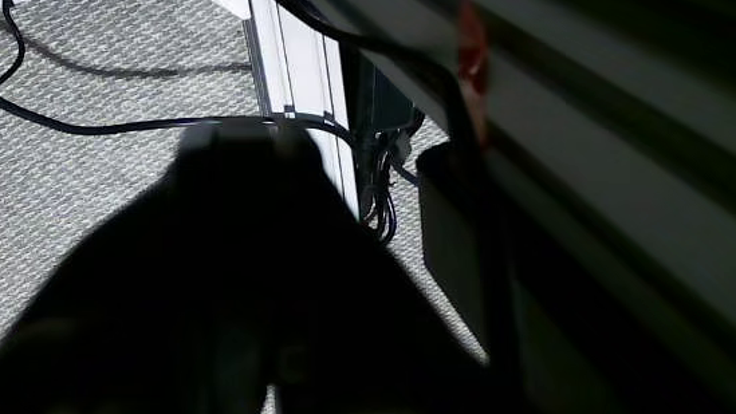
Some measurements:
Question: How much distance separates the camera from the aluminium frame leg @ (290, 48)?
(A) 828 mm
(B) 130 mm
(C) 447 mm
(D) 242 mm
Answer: (C) 447 mm

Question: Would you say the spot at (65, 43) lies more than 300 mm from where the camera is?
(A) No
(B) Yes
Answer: (B) Yes

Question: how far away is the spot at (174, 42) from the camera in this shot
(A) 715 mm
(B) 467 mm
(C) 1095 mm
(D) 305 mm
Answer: (B) 467 mm

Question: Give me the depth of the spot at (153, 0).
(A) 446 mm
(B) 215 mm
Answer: (A) 446 mm

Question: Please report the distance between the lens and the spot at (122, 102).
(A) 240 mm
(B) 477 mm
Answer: (B) 477 mm

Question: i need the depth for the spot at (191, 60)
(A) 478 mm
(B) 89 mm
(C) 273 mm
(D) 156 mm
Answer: (A) 478 mm

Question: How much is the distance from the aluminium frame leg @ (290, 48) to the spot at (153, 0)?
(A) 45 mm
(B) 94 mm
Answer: (B) 94 mm

